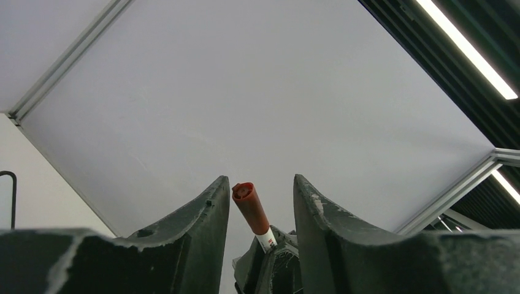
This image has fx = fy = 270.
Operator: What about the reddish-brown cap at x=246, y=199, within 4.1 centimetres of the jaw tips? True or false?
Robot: true
